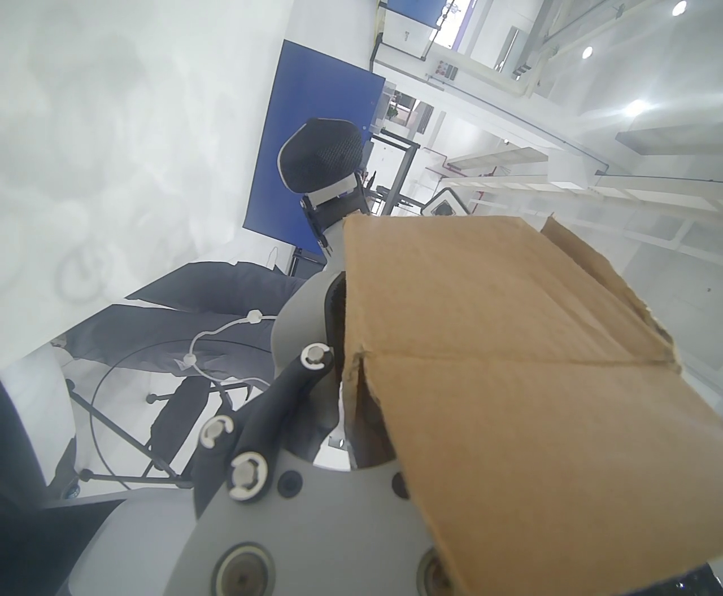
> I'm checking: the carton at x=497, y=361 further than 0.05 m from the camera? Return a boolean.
true
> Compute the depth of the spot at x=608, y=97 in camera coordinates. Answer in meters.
4.049
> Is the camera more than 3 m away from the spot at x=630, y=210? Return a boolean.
true
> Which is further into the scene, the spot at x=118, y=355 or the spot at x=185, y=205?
spot at x=118, y=355
